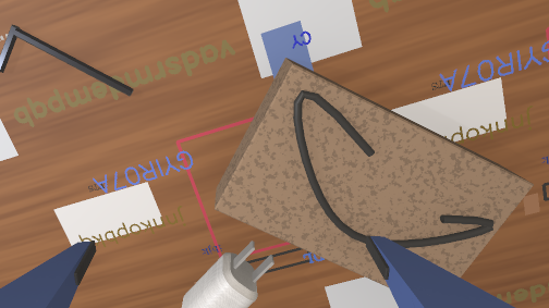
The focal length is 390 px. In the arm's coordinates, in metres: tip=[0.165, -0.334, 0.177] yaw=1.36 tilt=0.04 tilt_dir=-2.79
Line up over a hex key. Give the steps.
Hex key: at (56, 53)
Where the gripper would land: (231, 155)
Gap right in the picture ≈ -0.082 m
Gap up in the picture ≈ 0.053 m
Picture right, in the arm's axes = (cos(yaw), sin(yaw)) = (cos(1.36), sin(1.36)) = (0.209, 0.978)
Picture up, in the arm's axes = (-sin(yaw), cos(yaw)) = (-0.978, 0.209)
Move = gap right × picture right + gap up × picture up = -0.082 × (0.209, 0.978) + 0.053 × (-0.978, 0.209) = (-0.069, -0.069) m
Target = tip + move = (0.165, -0.334) + (-0.069, -0.069) = (0.096, -0.403) m
Distance to move = √((-0.069)² + (-0.069)²) = 0.098 m
Lined up before moving (within 0.02 m)? 0.098 ≥ 0.02, so no
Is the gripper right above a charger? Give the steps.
Charger: at (221, 295)
Where the gripper would land: (231, 155)
Gap right in the picture ≈ -0.006 m
Gap up in the picture ≈ -0.063 m
Picture right, in the arm's axes = (cos(yaw), sin(yaw)) = (cos(1.36), sin(1.36)) = (0.209, 0.978)
Picture up, in the arm's axes = (-sin(yaw), cos(yaw)) = (-0.978, 0.209)
Move = gap right × picture right + gap up × picture up = -0.006 × (0.209, 0.978) + (-0.063) × (-0.978, 0.209) = (0.060, -0.019) m
Target = tip + move = (0.165, -0.334) + (0.060, -0.019) = (0.225, -0.353) m
Distance to move = √(0.060² + (-0.019)²) = 0.063 m
Lined up (within 0.02 m)? 0.063 ≥ 0.02, so no
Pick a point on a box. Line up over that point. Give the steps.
Box: at (360, 182)
Where the gripper would land: (231, 155)
Gap right in the picture ≈ 0.057 m
Gap up in the picture ≈ -0.005 m
Picture right, in the arm's axes = (cos(yaw), sin(yaw)) = (cos(1.36), sin(1.36)) = (0.209, 0.978)
Picture up, in the arm's axes = (-sin(yaw), cos(yaw)) = (-0.978, 0.209)
Move = gap right × picture right + gap up × picture up = 0.057 × (0.209, 0.978) + (-0.005) × (-0.978, 0.209) = (0.017, 0.055) m
Target = tip + move = (0.165, -0.334) + (0.017, 0.055) = (0.182, -0.279) m
Distance to move = √(0.017² + 0.055²) = 0.058 m
Lined up before moving (within 0.02 m)? 0.058 ≥ 0.02, so no
